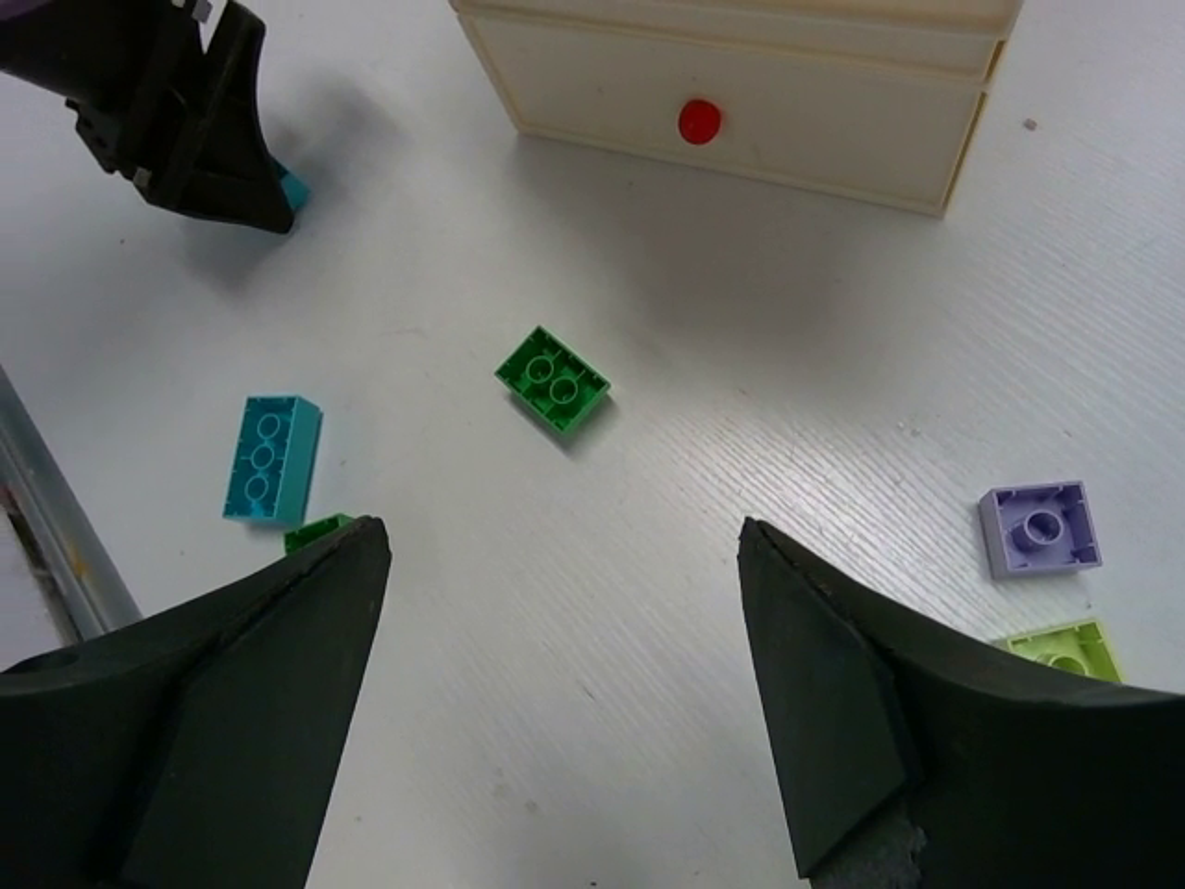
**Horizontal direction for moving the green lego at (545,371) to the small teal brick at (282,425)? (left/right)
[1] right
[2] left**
2

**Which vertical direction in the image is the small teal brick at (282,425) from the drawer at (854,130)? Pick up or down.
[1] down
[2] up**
1

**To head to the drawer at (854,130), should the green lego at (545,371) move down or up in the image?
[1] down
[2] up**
2

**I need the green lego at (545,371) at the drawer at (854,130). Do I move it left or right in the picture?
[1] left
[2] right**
2

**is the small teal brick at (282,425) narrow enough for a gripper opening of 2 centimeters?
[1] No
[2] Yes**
1

